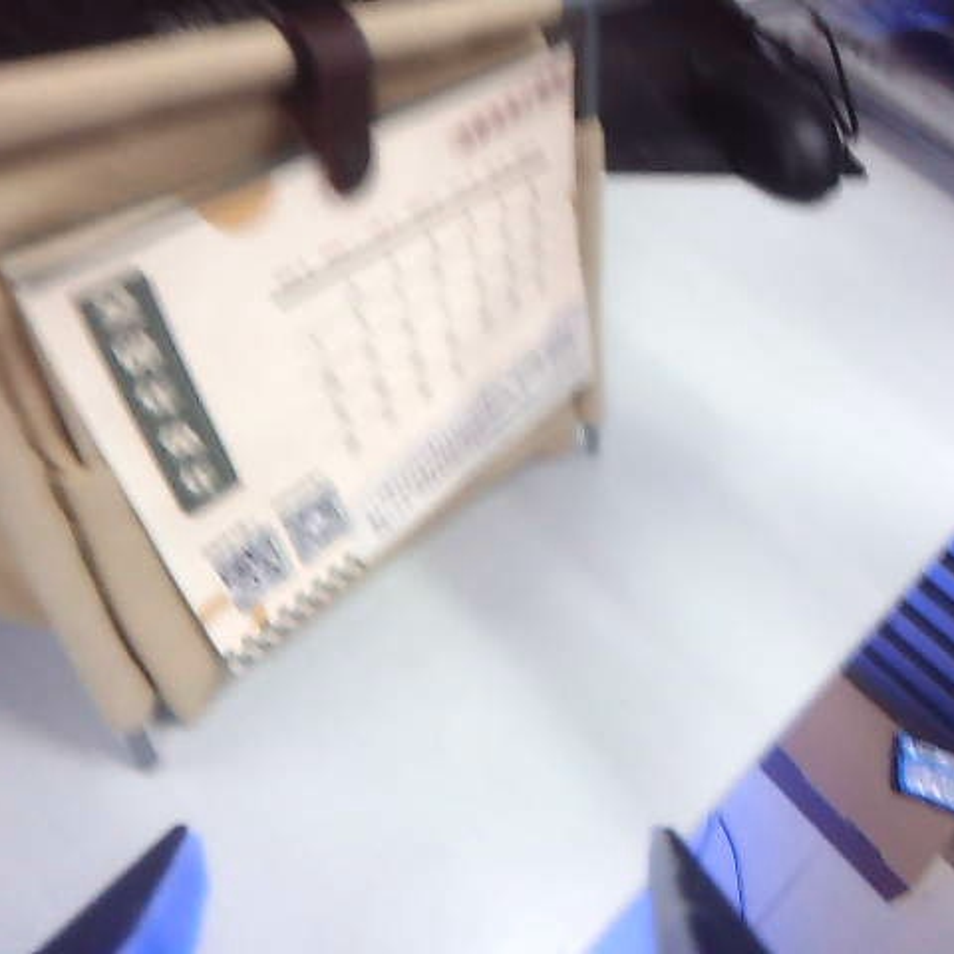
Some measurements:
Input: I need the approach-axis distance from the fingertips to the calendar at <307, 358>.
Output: 146 mm
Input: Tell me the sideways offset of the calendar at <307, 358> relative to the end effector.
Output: 43 mm left
